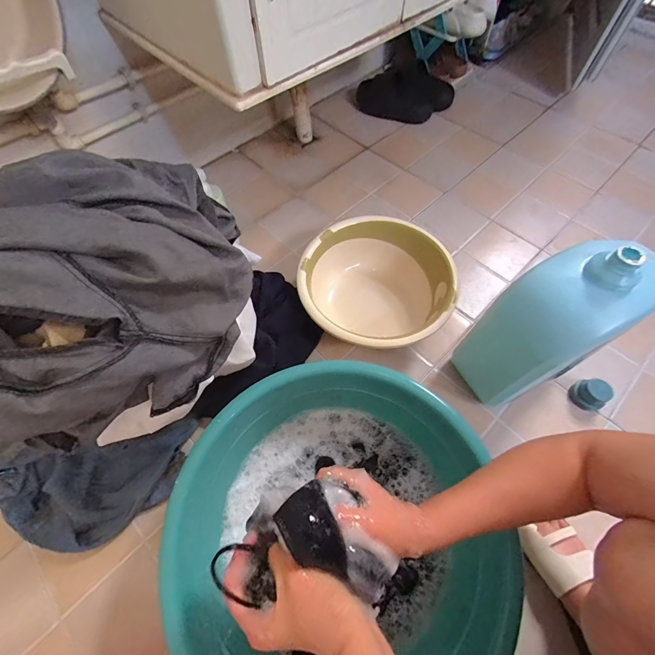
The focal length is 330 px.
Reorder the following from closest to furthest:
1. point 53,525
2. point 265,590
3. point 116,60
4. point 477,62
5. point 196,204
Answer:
point 265,590 < point 196,204 < point 53,525 < point 116,60 < point 477,62

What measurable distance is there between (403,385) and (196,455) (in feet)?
1.023

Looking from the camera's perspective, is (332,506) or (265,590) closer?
(265,590)

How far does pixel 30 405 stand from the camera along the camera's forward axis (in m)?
0.325

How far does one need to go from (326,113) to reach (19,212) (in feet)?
3.668

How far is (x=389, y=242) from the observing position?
748 mm

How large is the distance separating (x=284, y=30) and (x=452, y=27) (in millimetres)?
851

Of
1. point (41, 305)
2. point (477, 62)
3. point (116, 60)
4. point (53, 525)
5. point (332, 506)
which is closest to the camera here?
point (332, 506)

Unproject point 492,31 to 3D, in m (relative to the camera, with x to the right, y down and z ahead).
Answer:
(0.583, -1.049, 1.154)

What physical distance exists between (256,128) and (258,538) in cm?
110.8

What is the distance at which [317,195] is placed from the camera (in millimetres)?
1056

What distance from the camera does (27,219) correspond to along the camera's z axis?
1.115ft

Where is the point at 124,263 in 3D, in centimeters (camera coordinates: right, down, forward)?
(-22.7, -7.2, 36.4)

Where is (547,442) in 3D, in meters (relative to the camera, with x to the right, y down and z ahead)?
(0.232, 0.122, 0.343)

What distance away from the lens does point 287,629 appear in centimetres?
25.0

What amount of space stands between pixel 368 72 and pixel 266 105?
421 millimetres

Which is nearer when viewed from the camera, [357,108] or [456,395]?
[456,395]

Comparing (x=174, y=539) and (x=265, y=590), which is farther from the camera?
(x=174, y=539)

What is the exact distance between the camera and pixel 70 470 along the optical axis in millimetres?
551

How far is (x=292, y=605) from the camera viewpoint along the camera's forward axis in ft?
0.833

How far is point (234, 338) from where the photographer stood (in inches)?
17.90

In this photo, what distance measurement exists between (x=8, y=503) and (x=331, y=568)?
641 mm

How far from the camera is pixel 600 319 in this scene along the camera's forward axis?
0.411m
